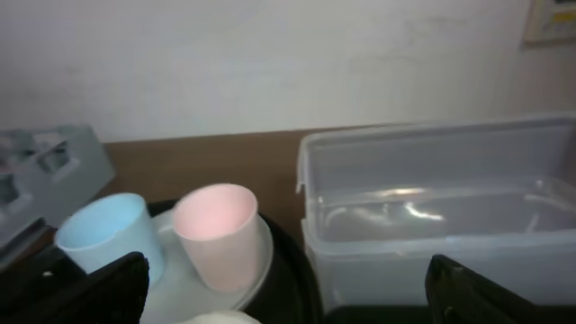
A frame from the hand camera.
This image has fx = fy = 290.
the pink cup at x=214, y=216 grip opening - 68 millimetres
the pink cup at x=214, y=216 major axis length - 105 millimetres
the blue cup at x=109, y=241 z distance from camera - 244 millimetres
